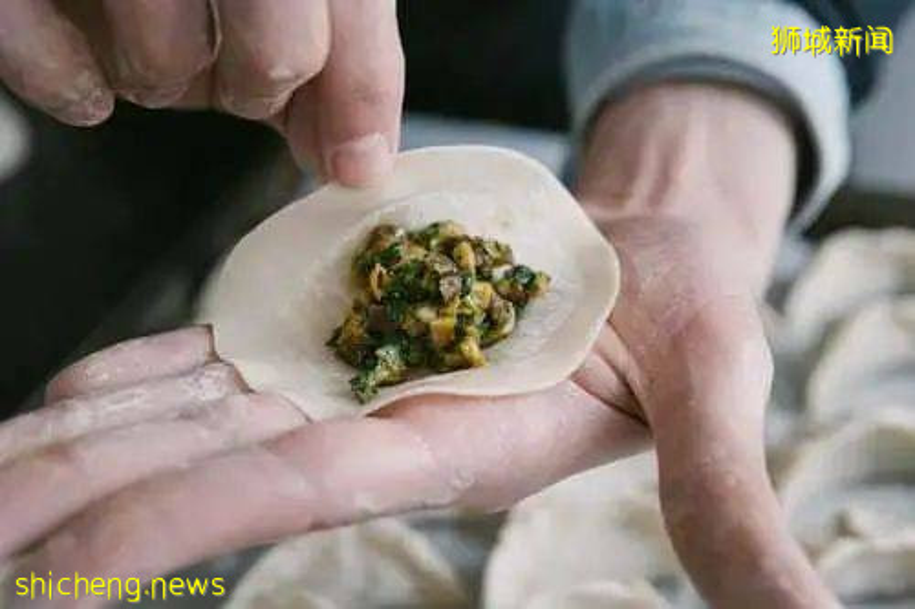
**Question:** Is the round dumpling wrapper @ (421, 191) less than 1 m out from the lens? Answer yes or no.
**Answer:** yes

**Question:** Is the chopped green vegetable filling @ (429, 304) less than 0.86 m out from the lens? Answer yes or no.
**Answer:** yes

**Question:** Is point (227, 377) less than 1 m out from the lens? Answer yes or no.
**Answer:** yes

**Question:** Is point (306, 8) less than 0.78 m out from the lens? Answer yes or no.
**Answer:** yes

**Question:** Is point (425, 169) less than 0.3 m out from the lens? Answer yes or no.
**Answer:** no

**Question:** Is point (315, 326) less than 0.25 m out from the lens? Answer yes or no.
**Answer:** no

